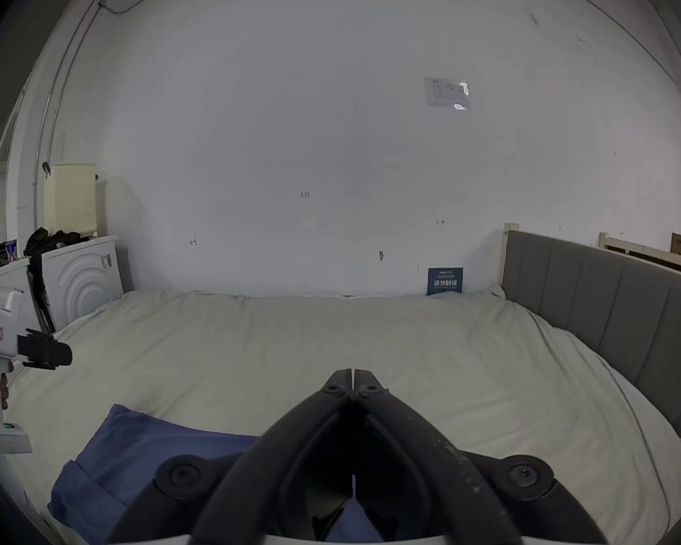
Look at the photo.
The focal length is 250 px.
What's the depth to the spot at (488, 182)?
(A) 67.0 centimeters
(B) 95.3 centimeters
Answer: B
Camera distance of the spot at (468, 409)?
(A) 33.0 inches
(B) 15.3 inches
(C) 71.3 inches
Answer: B
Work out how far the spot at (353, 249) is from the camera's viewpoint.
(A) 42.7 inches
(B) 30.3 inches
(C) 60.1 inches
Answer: A
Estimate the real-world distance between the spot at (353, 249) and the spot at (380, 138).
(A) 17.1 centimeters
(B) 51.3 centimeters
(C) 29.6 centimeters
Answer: B
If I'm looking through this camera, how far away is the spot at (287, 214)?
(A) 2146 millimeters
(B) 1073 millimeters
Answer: B
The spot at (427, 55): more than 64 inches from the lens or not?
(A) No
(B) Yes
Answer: A
